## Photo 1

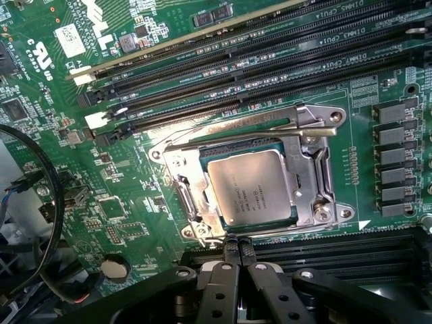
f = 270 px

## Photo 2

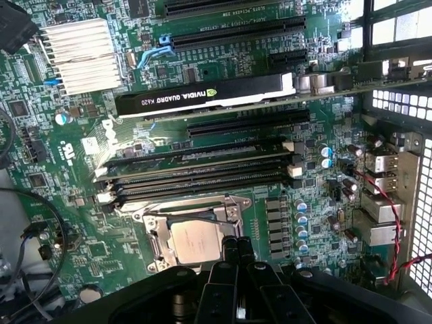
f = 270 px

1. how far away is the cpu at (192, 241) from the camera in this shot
23.1 cm.
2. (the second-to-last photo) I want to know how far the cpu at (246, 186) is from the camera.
14.2 cm.
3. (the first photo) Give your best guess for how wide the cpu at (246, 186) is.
3.8 cm.
